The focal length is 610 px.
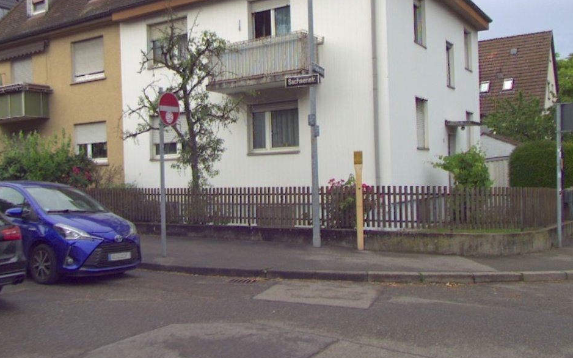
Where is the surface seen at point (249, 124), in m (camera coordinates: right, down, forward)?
(-1.08, -1.50, 17.46)

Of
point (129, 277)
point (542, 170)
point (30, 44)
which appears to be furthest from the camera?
point (30, 44)

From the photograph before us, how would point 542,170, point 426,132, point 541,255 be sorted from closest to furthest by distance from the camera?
point 541,255 < point 426,132 < point 542,170

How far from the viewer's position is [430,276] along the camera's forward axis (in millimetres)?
9569

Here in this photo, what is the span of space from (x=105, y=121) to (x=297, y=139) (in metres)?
7.23

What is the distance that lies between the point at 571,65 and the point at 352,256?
6159 centimetres

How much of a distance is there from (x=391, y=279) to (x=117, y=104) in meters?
13.1

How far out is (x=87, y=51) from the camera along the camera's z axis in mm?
20593

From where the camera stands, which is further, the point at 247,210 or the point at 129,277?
the point at 247,210

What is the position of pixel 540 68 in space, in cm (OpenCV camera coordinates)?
(1682, -712, 4384)

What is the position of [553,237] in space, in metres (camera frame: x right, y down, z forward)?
(5.17, 1.12, 12.90)

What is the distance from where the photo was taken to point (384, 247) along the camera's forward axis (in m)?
11.5

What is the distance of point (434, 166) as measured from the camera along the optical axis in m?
18.6

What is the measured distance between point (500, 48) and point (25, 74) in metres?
35.5

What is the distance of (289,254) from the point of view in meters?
10.9

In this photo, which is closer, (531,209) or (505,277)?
(505,277)

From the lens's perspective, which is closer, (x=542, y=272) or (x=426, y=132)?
(x=542, y=272)

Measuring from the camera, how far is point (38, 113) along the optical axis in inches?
828

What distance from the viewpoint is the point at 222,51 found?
1655cm

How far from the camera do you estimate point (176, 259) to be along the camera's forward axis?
1043cm

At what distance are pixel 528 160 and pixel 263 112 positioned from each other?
8564 mm

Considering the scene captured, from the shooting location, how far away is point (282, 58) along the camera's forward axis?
51.4ft

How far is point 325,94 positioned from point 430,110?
149 inches
